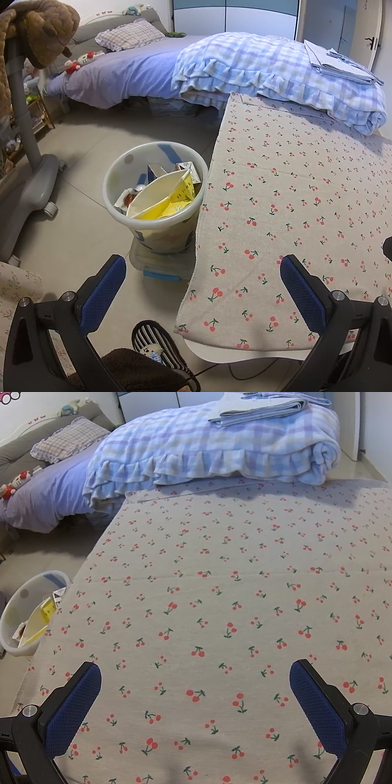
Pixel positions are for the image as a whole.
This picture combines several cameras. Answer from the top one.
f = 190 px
<question>What's the depth to the bed at [125, 73], in inches? Tell me briefly.</question>
<answer>Somewhere near 28.5 in.</answer>
<question>the spot at [156, 59] further from lens than the folded frilled quilt at [270, 69]
Write 1 for yes and 0 for no.</question>
<answer>1</answer>
<question>Which has the larger distance to the camera, the table at [315, 187] or the spot at [115, 84]? Answer in a sentence.</question>
<answer>The more distant is the spot at [115, 84].</answer>
<question>What's the distance from my viewpoint to the spot at [192, 204], in inches? Tell me briefly.</question>
<answer>Looks like 11.1 in.</answer>
